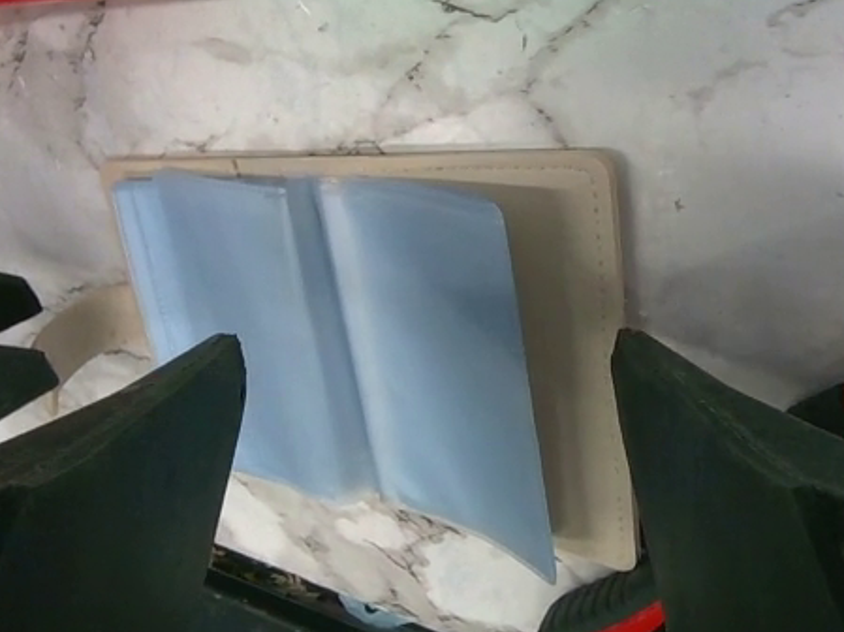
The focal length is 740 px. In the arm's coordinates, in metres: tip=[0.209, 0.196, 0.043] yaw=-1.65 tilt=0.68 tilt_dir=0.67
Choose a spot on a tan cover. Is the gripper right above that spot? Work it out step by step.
Tan cover: pixel (557, 194)
Going straight down, the gripper lands at: (468, 311)
Offset right in the picture ≈ 0.016 m
Offset up in the picture ≈ 0.026 m
Picture right, in the arm's axes = (cos(yaw), sin(yaw)) = (cos(-1.65), sin(-1.65)) = (-0.079, -0.997)
Picture up, in the arm's axes = (-sin(yaw), cos(yaw)) = (0.997, -0.079)
Move = offset right × picture right + offset up × picture up = 0.016 × (-0.079, -0.997) + 0.026 × (0.997, -0.079) = (0.025, -0.018) m
Goal = tip + move = (0.209, 0.196) + (0.025, -0.018) = (0.234, 0.178) m
Distance to move = √(0.025² + (-0.018)²) = 0.031 m
Lined up (within 0.02 m)? 0.031 ≥ 0.02, so no
